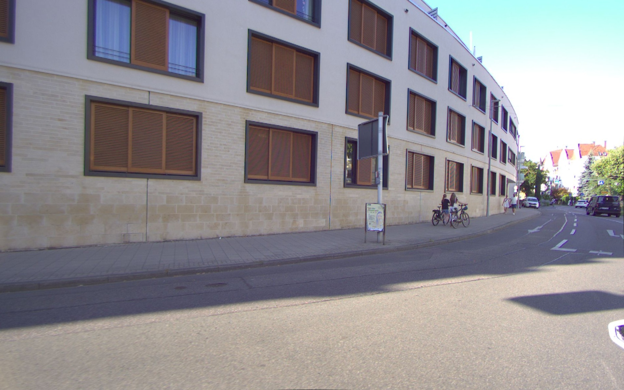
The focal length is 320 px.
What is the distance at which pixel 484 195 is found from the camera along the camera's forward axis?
84.2 ft

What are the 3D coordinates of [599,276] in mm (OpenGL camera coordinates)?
(5484, -1453, -6148)

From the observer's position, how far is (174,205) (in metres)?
9.78

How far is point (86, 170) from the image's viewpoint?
28.0 ft

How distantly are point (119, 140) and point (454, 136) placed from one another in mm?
19400

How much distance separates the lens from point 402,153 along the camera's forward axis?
16.4 metres

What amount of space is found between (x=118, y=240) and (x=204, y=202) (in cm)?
257

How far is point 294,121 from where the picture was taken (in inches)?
477

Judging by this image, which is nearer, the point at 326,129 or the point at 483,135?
the point at 326,129

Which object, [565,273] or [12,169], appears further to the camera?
[12,169]

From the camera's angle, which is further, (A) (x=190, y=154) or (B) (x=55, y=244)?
(A) (x=190, y=154)

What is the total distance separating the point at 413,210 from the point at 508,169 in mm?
24327

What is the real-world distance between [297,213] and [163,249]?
17.9 feet

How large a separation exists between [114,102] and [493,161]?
28656 millimetres

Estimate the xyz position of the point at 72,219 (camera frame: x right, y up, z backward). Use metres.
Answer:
(-6.38, -0.56, -8.44)

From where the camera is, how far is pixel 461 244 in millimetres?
10250

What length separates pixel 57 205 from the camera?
825cm

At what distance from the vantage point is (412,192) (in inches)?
676

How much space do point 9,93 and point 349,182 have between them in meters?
10.9

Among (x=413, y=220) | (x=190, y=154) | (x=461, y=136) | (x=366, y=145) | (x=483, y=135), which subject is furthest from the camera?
(x=483, y=135)

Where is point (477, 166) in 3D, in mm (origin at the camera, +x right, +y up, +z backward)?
(12694, 2308, -24891)

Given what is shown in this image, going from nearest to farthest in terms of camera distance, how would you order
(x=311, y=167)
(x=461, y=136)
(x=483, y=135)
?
(x=311, y=167)
(x=461, y=136)
(x=483, y=135)

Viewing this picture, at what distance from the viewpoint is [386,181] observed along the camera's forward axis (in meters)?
15.6
